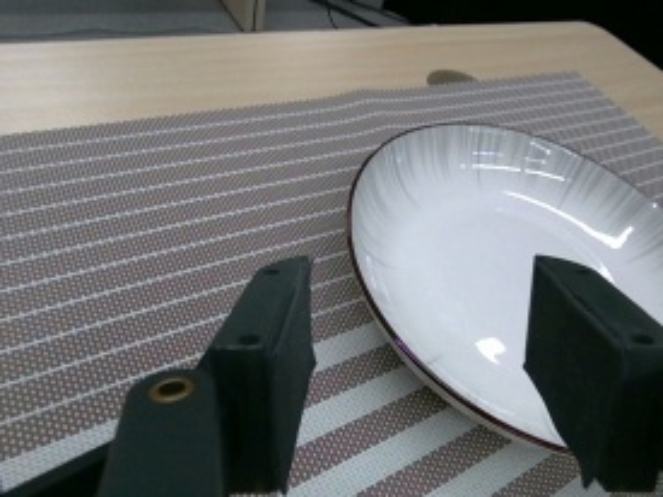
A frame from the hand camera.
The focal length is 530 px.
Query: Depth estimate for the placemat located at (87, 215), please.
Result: 0.231 m.
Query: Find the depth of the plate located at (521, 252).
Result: 0.262 m.
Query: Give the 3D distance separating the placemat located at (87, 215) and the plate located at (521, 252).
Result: 0.203 m.
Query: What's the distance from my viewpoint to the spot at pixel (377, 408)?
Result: 0.194 m.
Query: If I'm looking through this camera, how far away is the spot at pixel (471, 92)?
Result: 0.367 m.
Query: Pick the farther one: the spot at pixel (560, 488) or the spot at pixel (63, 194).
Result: The spot at pixel (63, 194).
